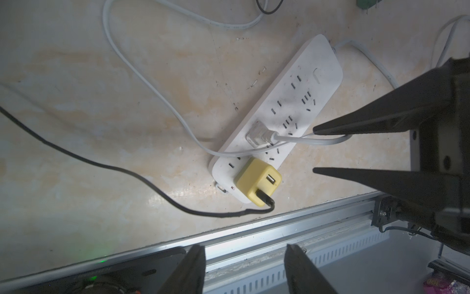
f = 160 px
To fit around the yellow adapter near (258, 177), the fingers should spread 4.7 cm.
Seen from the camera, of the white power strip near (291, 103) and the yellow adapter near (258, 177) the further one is the white power strip.
